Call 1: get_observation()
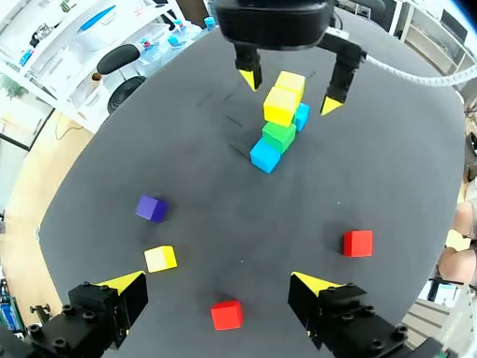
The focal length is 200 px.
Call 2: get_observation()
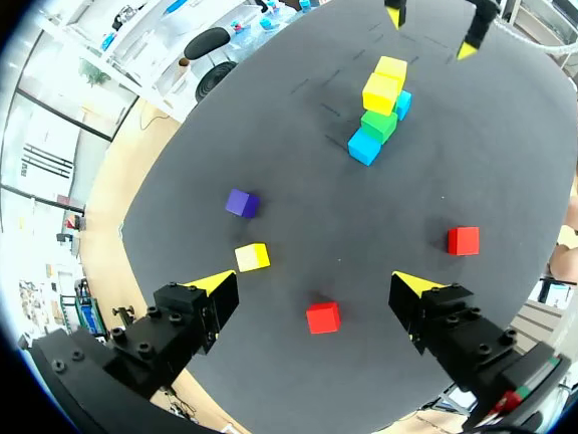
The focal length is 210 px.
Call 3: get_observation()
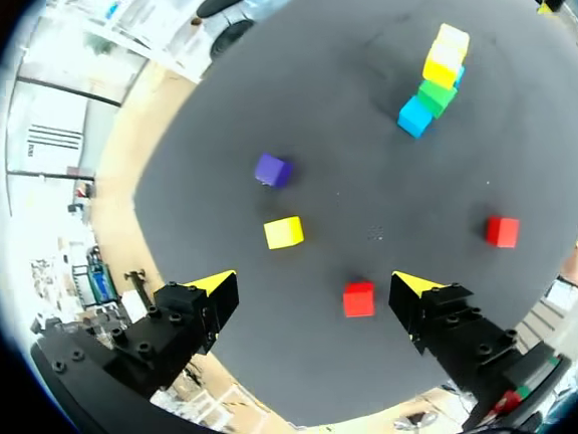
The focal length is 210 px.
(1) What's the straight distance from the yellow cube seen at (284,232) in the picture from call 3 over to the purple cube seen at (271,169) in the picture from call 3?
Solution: 3 inches
